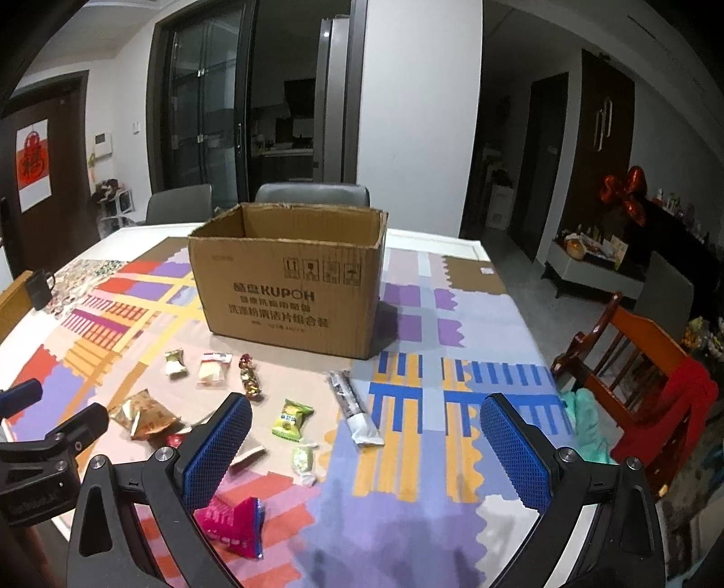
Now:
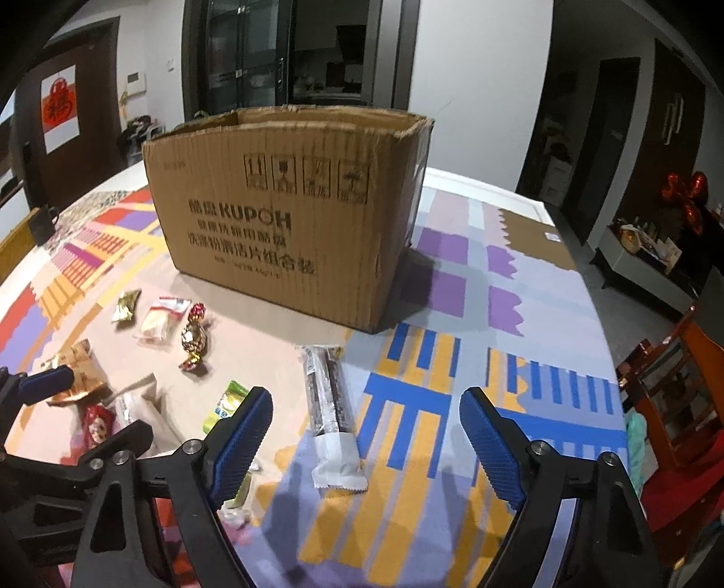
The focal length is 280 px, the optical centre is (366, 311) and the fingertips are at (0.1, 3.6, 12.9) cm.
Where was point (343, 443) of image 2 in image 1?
[365, 419]
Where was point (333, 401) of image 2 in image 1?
[354, 397]
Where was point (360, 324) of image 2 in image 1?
[358, 355]
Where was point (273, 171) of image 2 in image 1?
[303, 268]
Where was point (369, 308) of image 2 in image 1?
[363, 345]
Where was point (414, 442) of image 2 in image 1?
[405, 416]
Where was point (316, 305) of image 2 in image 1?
[328, 347]
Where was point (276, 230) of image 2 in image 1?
[303, 302]
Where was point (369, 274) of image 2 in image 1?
[362, 325]
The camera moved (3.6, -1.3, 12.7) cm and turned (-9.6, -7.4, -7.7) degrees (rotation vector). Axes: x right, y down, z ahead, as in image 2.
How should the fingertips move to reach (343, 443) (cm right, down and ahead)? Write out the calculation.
In image 1: (365, 419)
Lens distortion: small
With the camera's turn undone = (365, 419) rotated by (9.6, 7.4, 7.7) degrees = (390, 370)
Parallax in y = 370 − 443 = -73 px
Pixels from centre = 370 − 311 = 59 px
Depth = (focal length × move down − pixels from centre × move ahead) ÷ parallax = (280 × (-1.3) − 59 × 12.7) ÷ (-73) = (-364 − 749.3) ÷ (-73) = -1113.3 ÷ (-73) = 15.3 cm
Right of the camera ≈ -1.4 cm
Down from the camera ≈ 7.9 cm
Offset = (right, down, depth) − fingertips = (-1.4, 7.9, 15.3) − (0.1, 3.6, 12.9) = (-1.5, 4.3, 2.4) cm
If I closed now, would that point be between the fingertips? no
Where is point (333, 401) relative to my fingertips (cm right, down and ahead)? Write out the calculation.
In image 1: (354, 397)
Lens distortion: small
With the camera's turn undone = (354, 397) rotated by (9.6, 7.4, 7.7) degrees = (382, 348)
Parallax in y = 348 − 401 = -53 px
Pixels from centre = 348 − 311 = 37 px
Depth = (focal length × move down − pixels from centre × move ahead) ÷ parallax = (280 × (-1.3) − 37 × 12.7) ÷ (-53) = (-364 − 469.9) ÷ (-53) = -833.9 ÷ (-53) = 15.7 cm
Right of the camera ≈ -1.9 cm
Down from the camera ≈ 5.2 cm
Offset = (right, down, depth) − fingertips = (-1.9, 5.2, 15.7) − (0.1, 3.6, 12.9) = (-2.0, 1.6, 2.8) cm
If I closed now, would that point be between the fingertips? no
